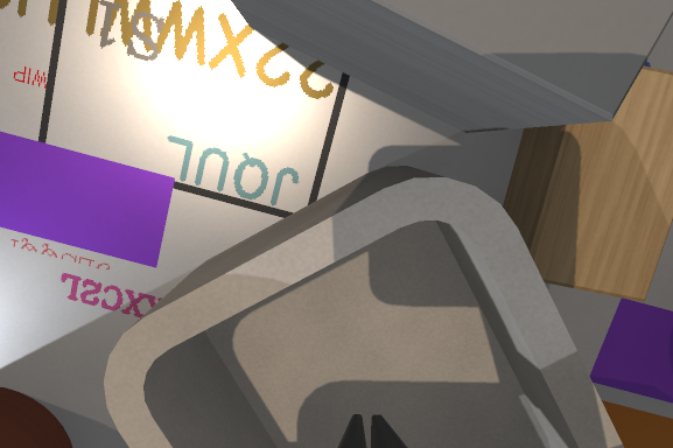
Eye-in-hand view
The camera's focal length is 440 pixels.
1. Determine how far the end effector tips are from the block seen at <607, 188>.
About 7.8 cm.
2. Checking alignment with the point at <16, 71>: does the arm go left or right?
Left.
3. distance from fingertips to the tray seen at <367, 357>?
About 1.8 cm.
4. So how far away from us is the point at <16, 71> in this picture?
About 10.8 cm.
